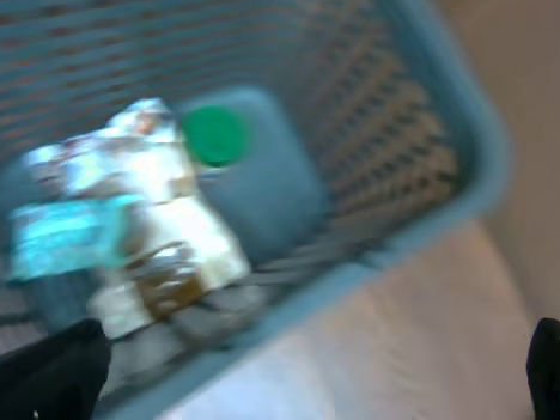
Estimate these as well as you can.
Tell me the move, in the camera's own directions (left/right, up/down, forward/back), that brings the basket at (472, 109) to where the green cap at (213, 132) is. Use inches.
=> left 9.2 in, down 0.0 in, forward 3.9 in
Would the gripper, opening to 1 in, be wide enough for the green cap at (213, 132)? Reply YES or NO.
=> NO
